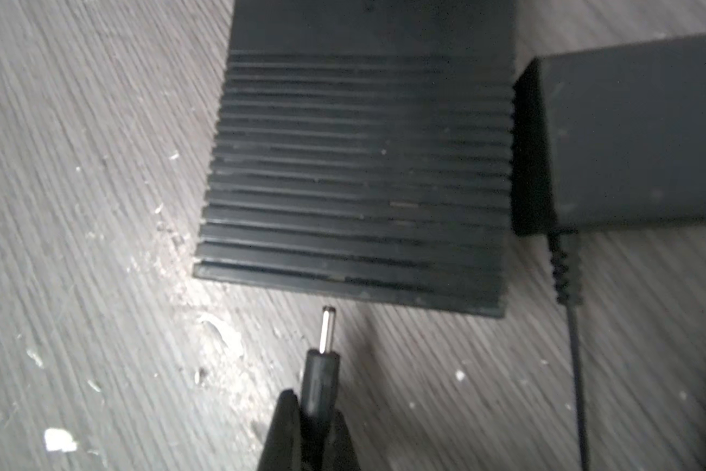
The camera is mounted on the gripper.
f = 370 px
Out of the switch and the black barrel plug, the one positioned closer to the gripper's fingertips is the black barrel plug.
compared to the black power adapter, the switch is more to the left in this shot.
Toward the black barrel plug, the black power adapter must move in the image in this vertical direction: down.
